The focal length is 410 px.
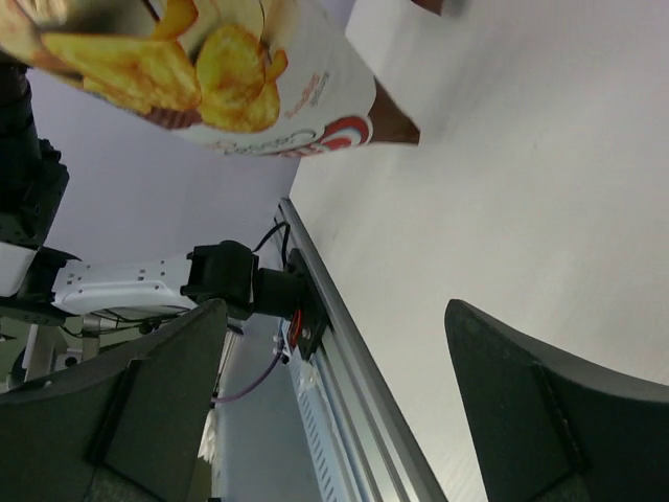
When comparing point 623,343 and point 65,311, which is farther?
point 65,311

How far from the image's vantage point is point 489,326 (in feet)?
0.370

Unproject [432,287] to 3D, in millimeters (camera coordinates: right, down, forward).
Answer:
(72, 24, 317)

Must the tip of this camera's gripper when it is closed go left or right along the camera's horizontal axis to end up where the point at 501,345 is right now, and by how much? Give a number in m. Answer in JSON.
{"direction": "right", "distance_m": 0.042}

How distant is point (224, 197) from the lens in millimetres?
786

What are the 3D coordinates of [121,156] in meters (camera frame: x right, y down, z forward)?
(-0.374, -0.171, 0.701)

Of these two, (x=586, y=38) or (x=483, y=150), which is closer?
(x=586, y=38)

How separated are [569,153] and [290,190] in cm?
63.6

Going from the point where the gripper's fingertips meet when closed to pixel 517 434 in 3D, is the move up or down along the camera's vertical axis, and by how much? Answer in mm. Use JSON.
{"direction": "down", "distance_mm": 21}

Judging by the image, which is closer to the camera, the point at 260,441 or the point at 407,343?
the point at 407,343

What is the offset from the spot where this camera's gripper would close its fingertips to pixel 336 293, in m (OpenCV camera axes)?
(-0.001, 0.026, 0.349)

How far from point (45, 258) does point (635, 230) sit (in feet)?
2.031

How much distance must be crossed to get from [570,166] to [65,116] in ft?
2.393

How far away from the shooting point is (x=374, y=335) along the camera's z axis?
1.248 ft

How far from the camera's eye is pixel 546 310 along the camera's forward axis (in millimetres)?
221

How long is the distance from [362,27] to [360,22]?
0.081ft

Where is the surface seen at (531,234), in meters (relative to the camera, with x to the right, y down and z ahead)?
(0.114, -0.012, 0.241)

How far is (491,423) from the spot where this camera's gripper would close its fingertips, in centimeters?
6.5

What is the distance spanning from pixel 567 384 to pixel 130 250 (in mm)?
830

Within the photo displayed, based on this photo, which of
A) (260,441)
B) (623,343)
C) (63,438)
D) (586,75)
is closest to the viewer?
(63,438)

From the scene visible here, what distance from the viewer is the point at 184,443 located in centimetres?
11.1

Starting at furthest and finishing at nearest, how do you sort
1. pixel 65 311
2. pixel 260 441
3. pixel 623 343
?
pixel 260 441, pixel 65 311, pixel 623 343

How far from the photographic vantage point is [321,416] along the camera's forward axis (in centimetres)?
44.1

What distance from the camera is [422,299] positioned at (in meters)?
0.325

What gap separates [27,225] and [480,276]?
14.37 inches

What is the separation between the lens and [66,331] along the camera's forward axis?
86.1 centimetres

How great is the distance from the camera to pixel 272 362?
1.975 ft
